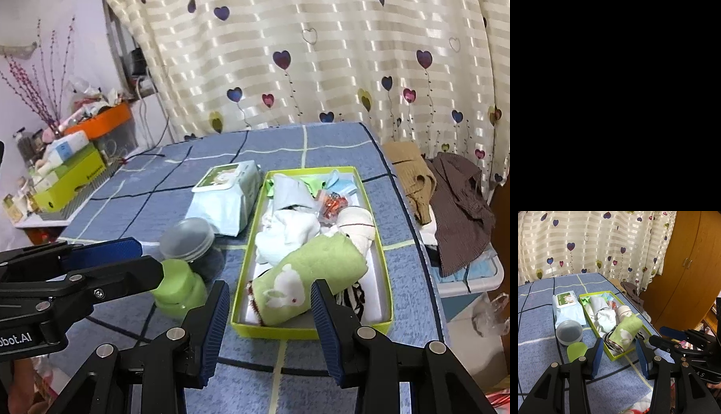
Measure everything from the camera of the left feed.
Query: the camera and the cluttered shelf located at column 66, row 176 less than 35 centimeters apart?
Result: no
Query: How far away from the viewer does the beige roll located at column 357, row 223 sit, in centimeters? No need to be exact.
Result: about 26 centimeters
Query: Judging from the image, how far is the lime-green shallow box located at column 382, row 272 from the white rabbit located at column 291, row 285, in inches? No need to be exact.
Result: about 4 inches
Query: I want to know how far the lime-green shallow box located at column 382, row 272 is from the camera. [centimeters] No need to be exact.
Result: about 22 centimeters
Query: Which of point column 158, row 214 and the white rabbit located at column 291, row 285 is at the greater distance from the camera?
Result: point column 158, row 214
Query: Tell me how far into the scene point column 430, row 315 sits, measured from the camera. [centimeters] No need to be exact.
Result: about 18 centimeters
